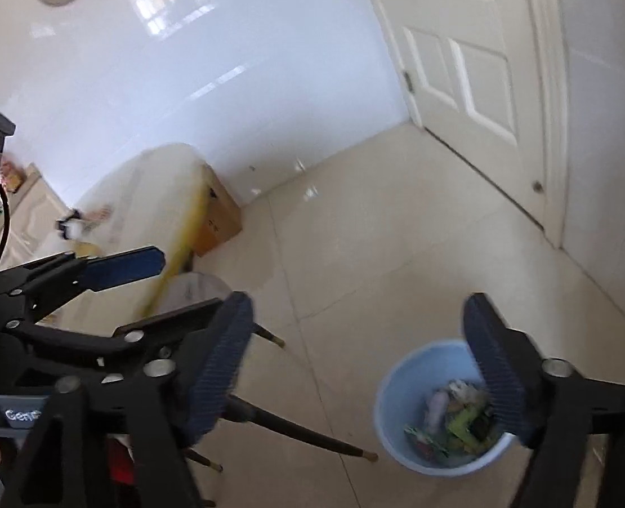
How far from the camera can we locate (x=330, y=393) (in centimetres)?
88.9

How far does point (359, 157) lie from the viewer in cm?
150.7

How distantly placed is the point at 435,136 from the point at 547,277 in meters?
0.83

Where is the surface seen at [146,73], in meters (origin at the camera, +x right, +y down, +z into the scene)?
(-0.698, -0.693, 1.156)

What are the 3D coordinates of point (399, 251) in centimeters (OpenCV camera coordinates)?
(27.6, -0.6, 108.9)

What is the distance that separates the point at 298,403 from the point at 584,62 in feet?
3.37

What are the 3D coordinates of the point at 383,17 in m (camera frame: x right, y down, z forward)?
(0.256, -0.909, 1.104)

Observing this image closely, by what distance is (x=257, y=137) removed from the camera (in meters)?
1.45

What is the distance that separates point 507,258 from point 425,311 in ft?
0.93

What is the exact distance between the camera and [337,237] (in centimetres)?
125.0

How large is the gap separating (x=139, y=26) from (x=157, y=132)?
46.2 cm

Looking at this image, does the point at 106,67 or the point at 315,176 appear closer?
the point at 106,67

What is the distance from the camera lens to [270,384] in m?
0.98

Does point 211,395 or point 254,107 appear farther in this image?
point 254,107

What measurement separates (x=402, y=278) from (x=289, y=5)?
43.41 inches

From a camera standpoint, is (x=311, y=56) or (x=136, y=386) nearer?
(x=136, y=386)

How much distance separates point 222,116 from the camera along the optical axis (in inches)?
53.47

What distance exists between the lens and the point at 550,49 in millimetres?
439

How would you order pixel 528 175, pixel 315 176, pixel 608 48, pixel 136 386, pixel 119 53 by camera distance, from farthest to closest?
1. pixel 315 176
2. pixel 119 53
3. pixel 528 175
4. pixel 608 48
5. pixel 136 386

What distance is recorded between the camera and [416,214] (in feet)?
3.78

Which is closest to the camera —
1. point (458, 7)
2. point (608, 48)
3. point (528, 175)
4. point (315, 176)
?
point (608, 48)

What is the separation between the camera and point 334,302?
42.37 inches

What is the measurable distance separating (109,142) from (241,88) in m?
0.64
